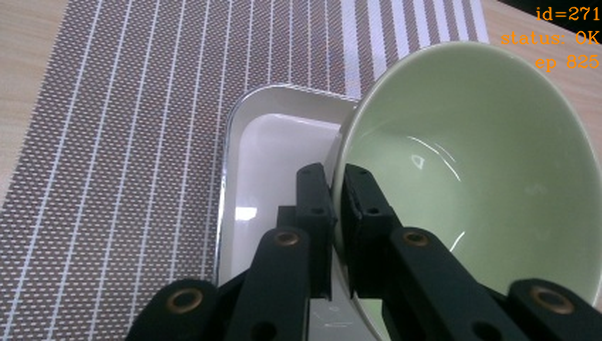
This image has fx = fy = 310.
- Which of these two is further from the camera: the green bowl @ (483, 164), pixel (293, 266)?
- The green bowl @ (483, 164).
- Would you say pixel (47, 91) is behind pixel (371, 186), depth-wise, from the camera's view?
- Yep.
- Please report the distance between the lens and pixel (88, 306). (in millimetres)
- Around 118 millimetres.
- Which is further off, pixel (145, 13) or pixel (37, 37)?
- Pixel (145, 13).
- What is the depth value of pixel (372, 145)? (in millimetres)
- Around 173 millimetres.
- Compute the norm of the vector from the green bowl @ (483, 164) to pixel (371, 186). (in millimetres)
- Around 121 millimetres.
